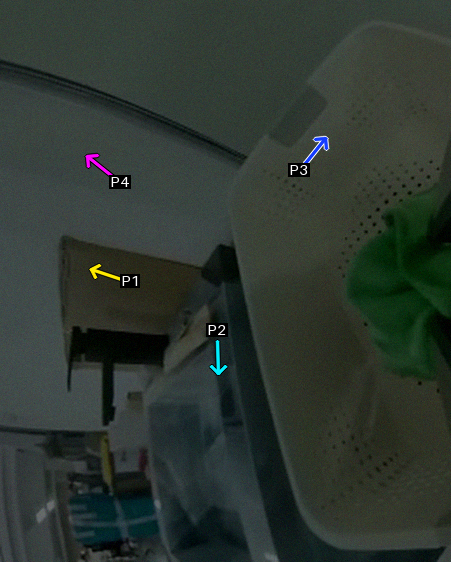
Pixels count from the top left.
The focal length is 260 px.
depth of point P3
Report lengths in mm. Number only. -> 261
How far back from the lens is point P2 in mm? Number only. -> 301
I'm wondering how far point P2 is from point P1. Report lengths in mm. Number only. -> 259
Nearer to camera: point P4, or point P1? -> point P4
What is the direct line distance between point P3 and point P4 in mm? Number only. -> 309
